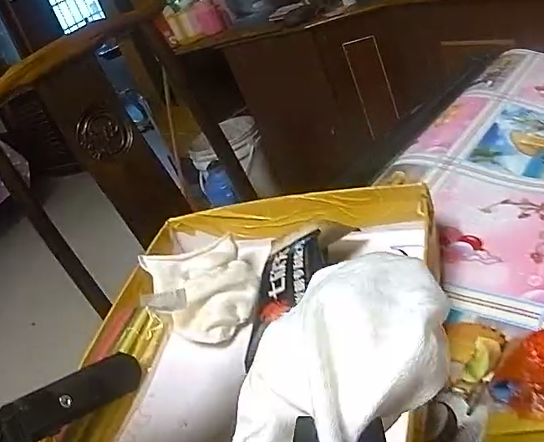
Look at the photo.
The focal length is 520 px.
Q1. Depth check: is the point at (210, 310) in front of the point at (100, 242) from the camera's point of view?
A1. Yes.

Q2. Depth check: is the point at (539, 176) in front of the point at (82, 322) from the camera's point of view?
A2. Yes.

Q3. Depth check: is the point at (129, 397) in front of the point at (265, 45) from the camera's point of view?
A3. Yes.

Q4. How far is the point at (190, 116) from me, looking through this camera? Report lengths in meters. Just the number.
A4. 2.21

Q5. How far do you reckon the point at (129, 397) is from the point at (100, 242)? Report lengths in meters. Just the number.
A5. 2.35

